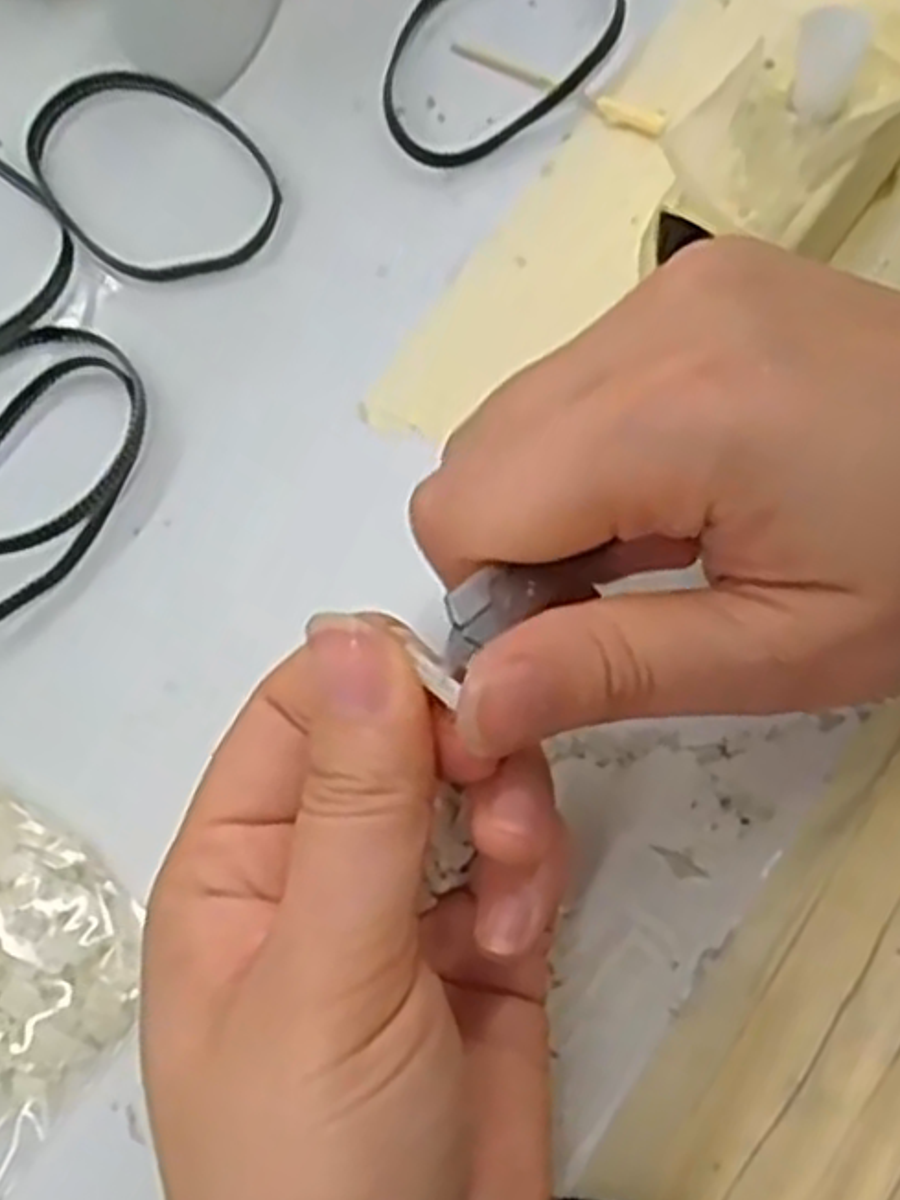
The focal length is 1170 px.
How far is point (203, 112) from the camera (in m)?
0.29
